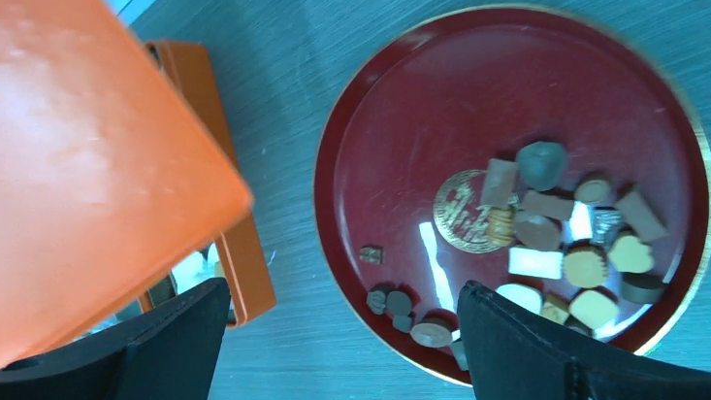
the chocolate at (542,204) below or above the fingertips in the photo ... Above.
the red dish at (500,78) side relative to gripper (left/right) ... Right.
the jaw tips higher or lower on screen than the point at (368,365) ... Higher.
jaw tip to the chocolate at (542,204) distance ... 21.0 cm.
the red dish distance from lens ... 31.1 cm.
